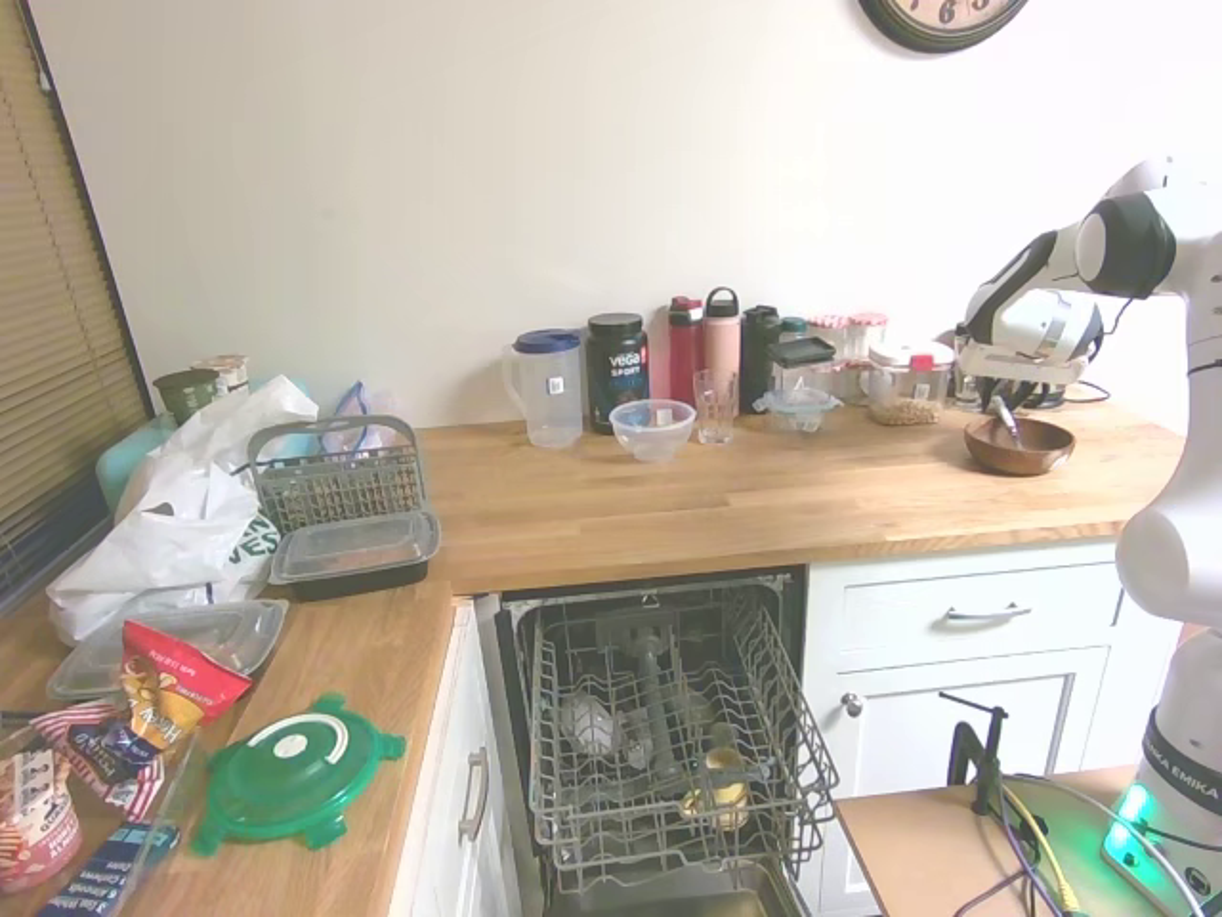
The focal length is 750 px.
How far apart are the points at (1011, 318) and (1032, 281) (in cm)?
12.2
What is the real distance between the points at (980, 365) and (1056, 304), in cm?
20.9
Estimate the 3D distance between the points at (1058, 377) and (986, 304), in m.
0.303
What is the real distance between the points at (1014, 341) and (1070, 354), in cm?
7.7
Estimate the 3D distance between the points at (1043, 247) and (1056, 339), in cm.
19.1
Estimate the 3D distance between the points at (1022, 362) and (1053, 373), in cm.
5.8
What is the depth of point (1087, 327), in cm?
108.6
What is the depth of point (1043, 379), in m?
1.300
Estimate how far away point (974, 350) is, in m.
1.279
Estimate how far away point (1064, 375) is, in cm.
128.6
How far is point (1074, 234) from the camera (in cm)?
93.2
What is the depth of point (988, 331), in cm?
112.9
